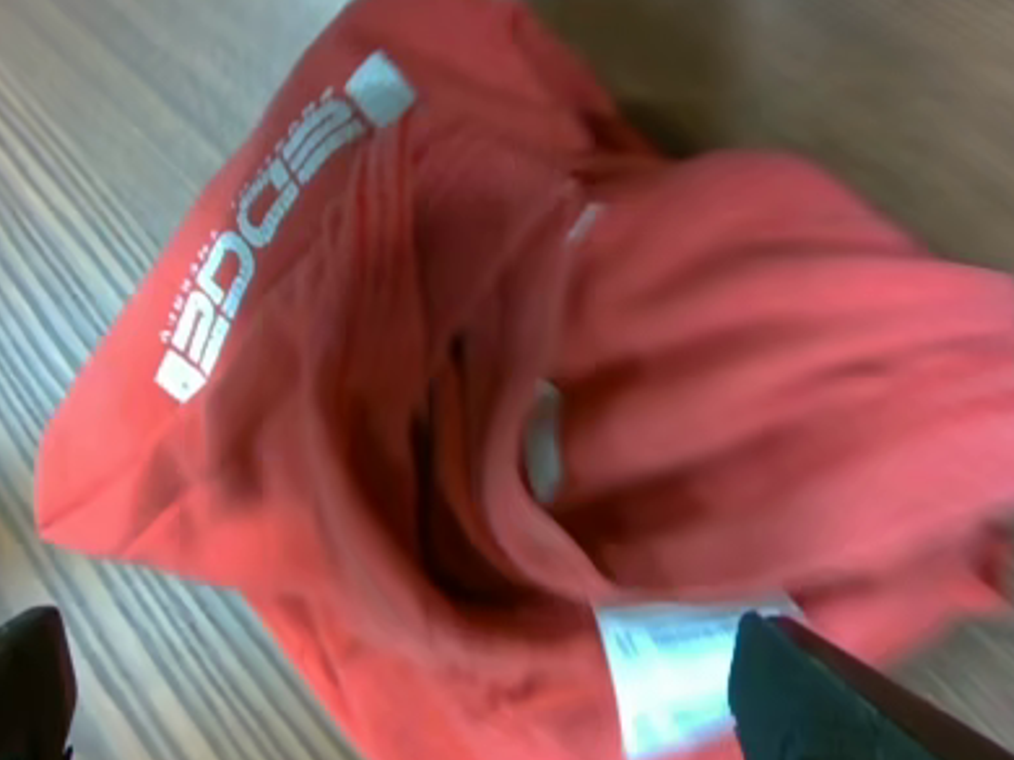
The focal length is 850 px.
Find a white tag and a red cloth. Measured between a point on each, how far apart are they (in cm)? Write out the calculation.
White tag: pixel (669, 641), depth: about 14.6 cm
Red cloth: pixel (835, 399), depth: about 14.7 cm
Difference across the image: about 5.1 cm
Depth difference = 14.7 - 14.6 = 0.1 cm
Total distance = sqrt(difference across the image^2 + depth difference^2) = sqrt(5.1^2 + 0.1^2) = 5.1 cm
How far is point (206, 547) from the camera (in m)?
0.199
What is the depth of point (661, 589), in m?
0.151
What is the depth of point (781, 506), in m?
0.149
